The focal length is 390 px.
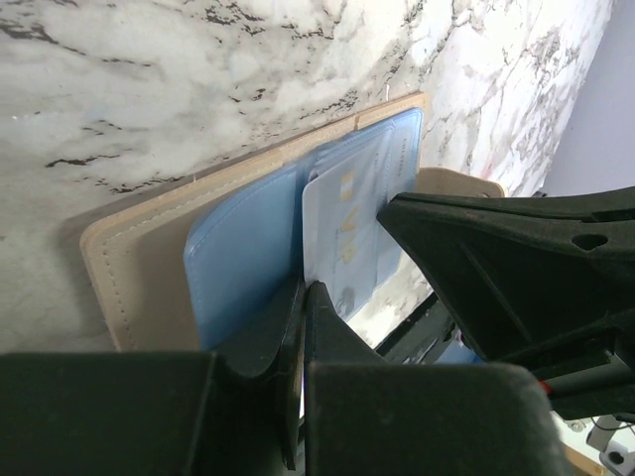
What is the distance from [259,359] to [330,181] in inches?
3.07

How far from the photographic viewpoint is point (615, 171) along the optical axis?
64.3 centimetres

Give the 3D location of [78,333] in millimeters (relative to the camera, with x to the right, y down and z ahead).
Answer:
(-57, 21, 90)

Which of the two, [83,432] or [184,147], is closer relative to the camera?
[83,432]

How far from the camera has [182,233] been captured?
99mm

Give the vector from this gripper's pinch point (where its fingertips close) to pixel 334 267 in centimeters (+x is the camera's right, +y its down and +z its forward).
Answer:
(1.2, -0.9, 1.2)

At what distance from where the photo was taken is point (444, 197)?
6.47 inches

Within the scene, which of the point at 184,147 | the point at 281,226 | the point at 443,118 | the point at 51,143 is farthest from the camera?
the point at 443,118

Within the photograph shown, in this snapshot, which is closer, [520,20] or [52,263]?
[52,263]

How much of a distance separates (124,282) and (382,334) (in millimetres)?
215

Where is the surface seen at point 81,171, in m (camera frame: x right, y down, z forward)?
(-0.048, -0.014, 0.077)

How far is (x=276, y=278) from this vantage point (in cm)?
13.2

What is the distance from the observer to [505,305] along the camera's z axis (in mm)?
151

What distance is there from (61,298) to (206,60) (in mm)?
63

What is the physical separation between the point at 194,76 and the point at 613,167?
0.76 metres

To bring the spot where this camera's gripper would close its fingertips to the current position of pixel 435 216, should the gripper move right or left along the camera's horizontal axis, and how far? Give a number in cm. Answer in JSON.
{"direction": "right", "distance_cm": 5.4}

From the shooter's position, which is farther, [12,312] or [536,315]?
[536,315]

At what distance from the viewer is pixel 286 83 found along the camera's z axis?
0.11 meters

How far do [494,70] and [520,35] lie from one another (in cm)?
4.3

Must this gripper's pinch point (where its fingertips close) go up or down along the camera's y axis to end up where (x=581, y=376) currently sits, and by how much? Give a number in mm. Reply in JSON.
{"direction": "down", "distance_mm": 27}

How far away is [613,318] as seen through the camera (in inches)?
4.85

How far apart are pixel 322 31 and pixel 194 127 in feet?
0.17

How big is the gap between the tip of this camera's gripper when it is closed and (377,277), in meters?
0.07

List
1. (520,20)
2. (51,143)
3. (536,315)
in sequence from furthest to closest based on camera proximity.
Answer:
(520,20) > (536,315) > (51,143)

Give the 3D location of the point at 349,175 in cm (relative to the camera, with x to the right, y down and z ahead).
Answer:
(1.1, -2.5, 14.6)

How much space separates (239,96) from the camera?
10.1 cm

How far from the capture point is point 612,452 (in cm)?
78.9
